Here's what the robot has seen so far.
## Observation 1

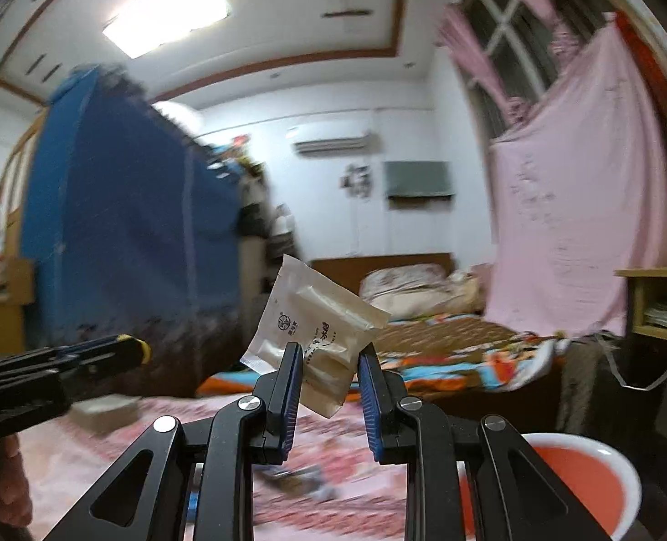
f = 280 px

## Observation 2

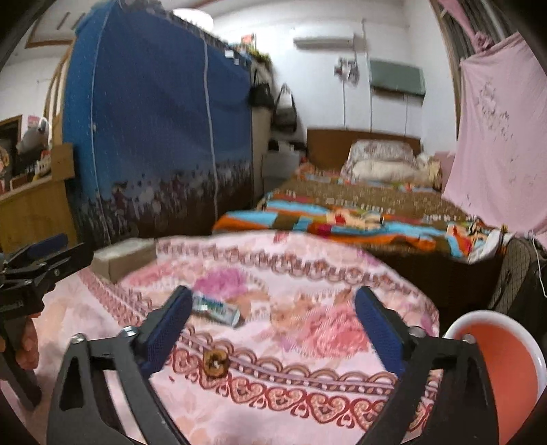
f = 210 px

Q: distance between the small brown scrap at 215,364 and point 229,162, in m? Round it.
1.5
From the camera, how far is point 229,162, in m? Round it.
1.5
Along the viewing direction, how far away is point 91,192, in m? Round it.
0.6
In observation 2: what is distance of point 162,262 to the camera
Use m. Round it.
0.3
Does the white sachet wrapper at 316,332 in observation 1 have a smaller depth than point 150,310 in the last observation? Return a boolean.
True
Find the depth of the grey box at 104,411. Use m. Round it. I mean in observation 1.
0.3
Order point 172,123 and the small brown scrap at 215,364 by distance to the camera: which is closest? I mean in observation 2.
small brown scrap at 215,364
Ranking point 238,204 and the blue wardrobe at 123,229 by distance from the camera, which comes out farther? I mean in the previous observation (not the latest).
point 238,204
